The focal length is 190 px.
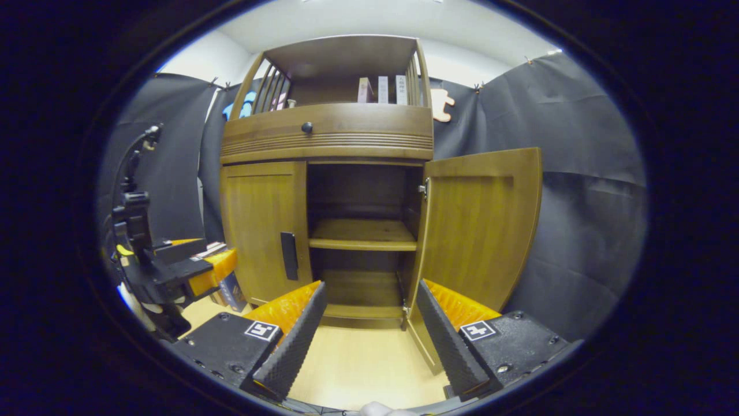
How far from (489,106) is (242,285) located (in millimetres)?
1621

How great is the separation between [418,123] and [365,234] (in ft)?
1.171

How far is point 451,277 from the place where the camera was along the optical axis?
285 millimetres

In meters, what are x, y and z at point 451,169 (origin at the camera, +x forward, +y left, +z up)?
(0.288, -0.138, 0.084)

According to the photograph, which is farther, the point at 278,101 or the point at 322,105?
the point at 278,101

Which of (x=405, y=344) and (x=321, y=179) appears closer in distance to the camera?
(x=405, y=344)

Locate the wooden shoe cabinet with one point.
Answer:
(326, 136)

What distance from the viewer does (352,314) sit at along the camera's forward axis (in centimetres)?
50.0

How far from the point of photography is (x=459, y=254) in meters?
0.270

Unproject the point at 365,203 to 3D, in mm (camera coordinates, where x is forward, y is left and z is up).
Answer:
(733, 22, 41)

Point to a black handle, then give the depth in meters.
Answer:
(288, 255), 0.400 meters

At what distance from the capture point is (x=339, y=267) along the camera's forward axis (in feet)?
2.594

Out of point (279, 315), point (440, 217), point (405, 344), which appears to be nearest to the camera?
point (279, 315)

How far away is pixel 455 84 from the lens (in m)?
0.871

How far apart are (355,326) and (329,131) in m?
0.697

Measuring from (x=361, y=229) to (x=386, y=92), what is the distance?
0.589 m

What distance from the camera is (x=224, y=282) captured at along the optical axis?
17.93 inches

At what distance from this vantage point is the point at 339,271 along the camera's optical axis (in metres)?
0.765

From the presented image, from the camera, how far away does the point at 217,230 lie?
68.8cm

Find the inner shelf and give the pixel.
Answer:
(362, 234)
